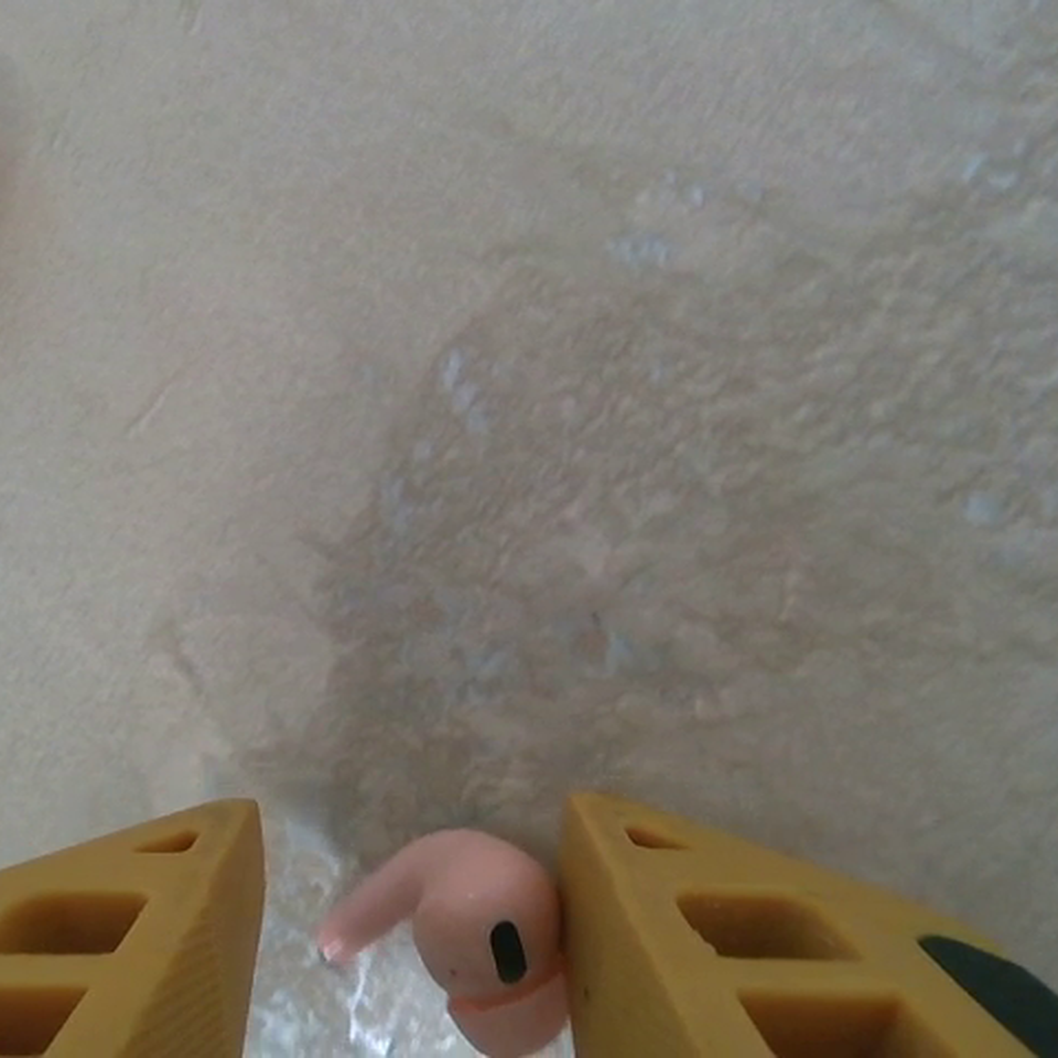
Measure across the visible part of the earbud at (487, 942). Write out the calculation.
True span ~ 2.4 cm
Opposite edges: (373, 872), (565, 990)
Span in the image = sqrt((565 - 373)**2 + (990 - 872)**2) = 225 px
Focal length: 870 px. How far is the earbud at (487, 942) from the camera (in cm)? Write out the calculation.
Depth = focal length * true span / span in the image = 870 * 2.4 / 225 = 9.3 cm
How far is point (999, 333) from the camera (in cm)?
8.1
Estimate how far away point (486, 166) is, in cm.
10.3
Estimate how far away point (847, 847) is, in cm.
8.4
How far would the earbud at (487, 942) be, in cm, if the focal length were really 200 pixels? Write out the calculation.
Depth = focal length * true span / span in the image = 200 * 2.4 / 225 = 2.1 cm
